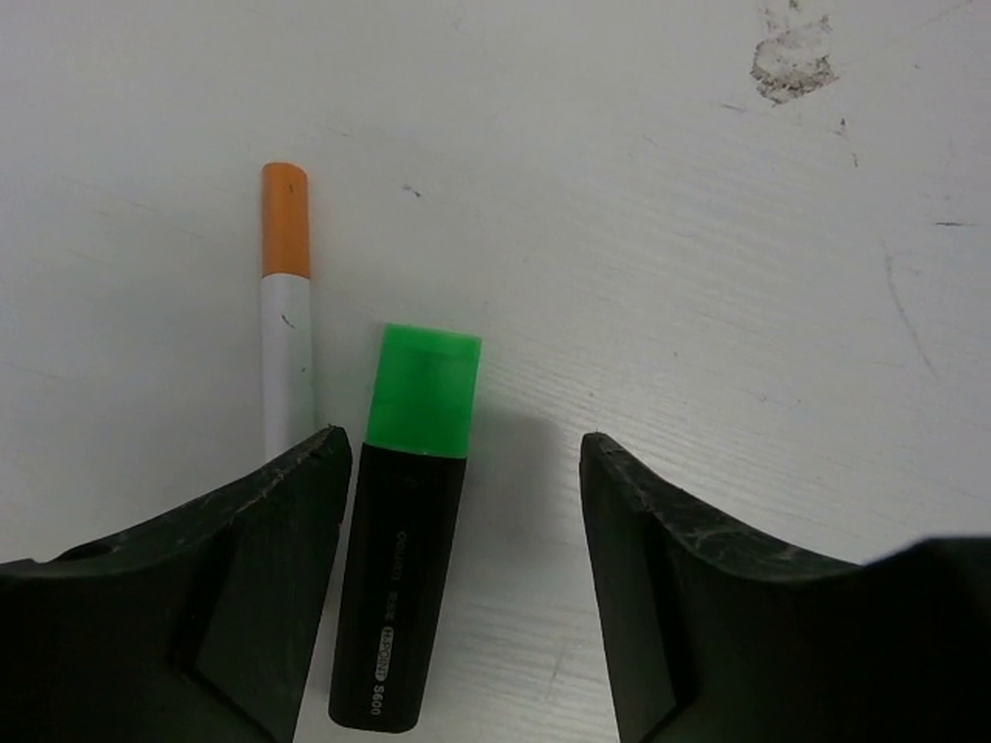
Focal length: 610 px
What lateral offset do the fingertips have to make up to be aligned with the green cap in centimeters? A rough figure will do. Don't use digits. Left by one centimetre
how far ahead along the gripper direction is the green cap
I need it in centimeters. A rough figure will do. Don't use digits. Two centimetres
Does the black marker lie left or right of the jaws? Left
